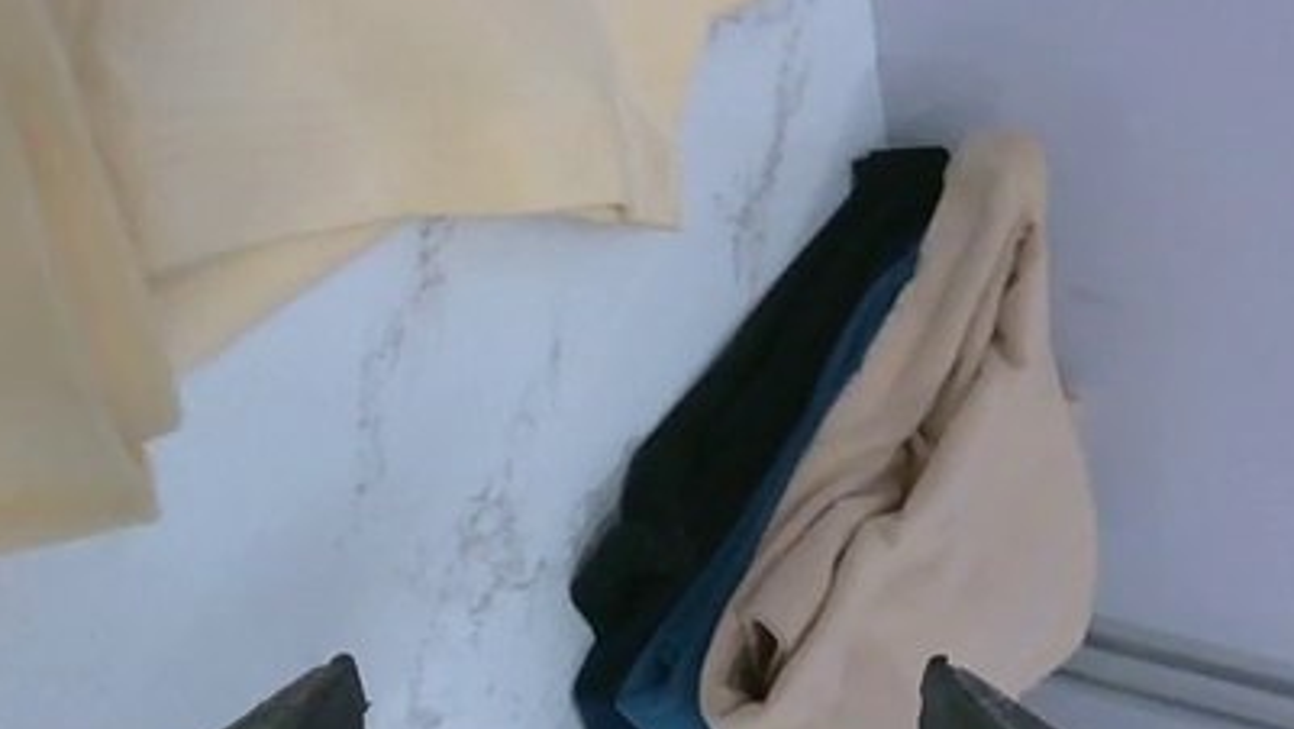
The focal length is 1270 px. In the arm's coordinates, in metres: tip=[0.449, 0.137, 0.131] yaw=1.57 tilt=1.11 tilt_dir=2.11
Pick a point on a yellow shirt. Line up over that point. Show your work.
Yellow shirt: at (114, 59)
Going straight down, the gripper lands at: (19, 512)
Offset right in the image ≈ 0.031 m
Offset up in the image ≈ 0.068 m
Image right, in the arm's axes = (cos(yaw), sin(yaw)) = (cos(1.57), sin(1.57)) = (0.001, 1.000)
Image up, in the arm's axes = (-sin(yaw), cos(yaw)) = (-1.000, 0.001)
Move = offset right × image right + offset up × image up = 0.031 × (0.001, 1.000) + 0.068 × (-1.000, 0.001) = (-0.068, 0.031) m
New position = tip + move = (0.449, 0.137) + (-0.068, 0.031) = (0.381, 0.168) m
Distance to move = √((-0.068)² + 0.031²) = 0.075 m
Already lined up (within 0.02 m)? 0.075 ≥ 0.02, so no
